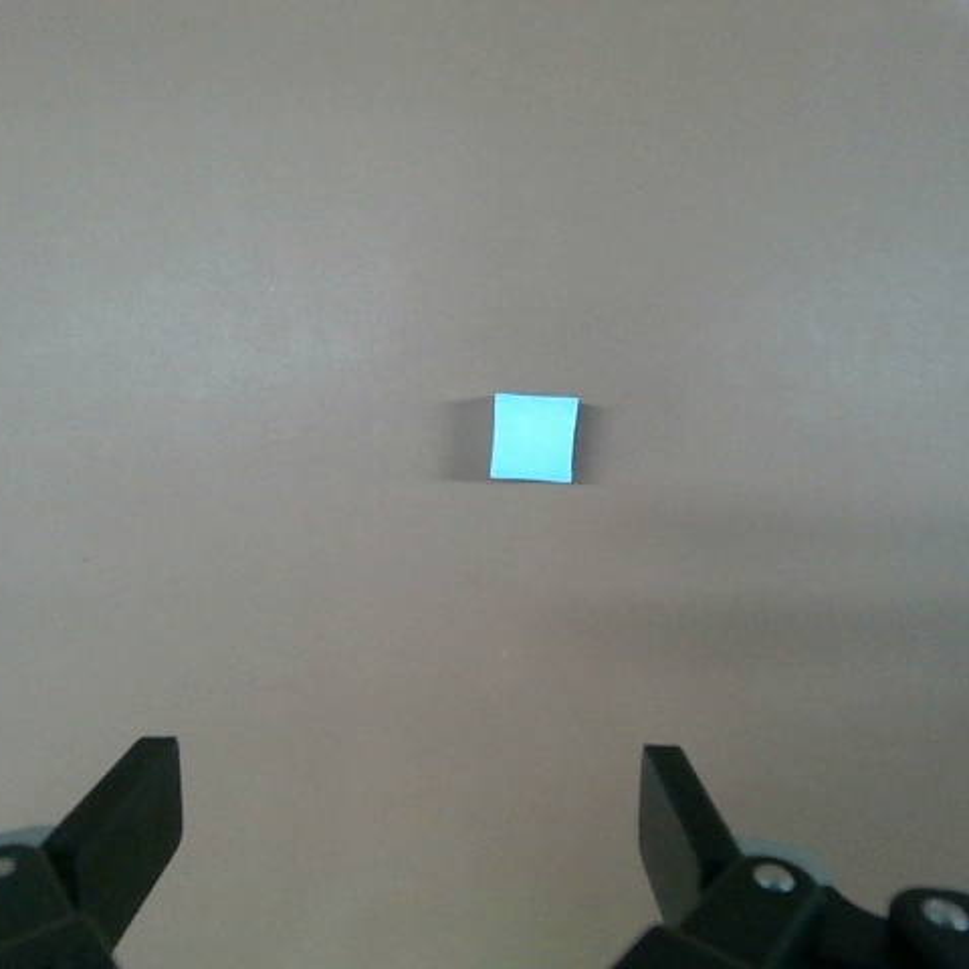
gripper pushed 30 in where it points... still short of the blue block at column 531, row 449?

no

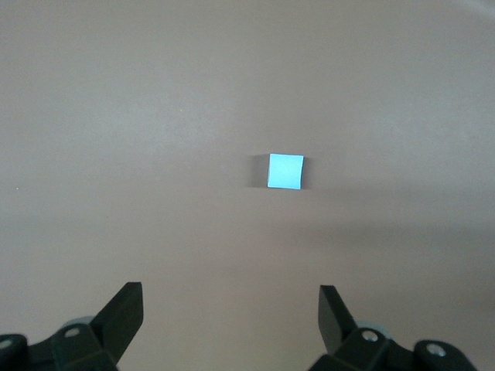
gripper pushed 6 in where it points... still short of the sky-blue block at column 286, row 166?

yes

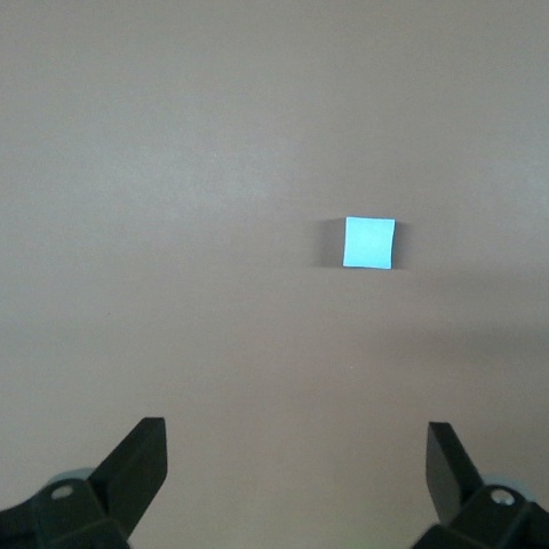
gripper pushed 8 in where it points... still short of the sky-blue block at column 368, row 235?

yes

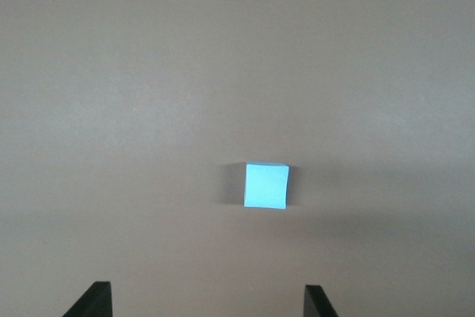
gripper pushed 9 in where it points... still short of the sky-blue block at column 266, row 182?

yes

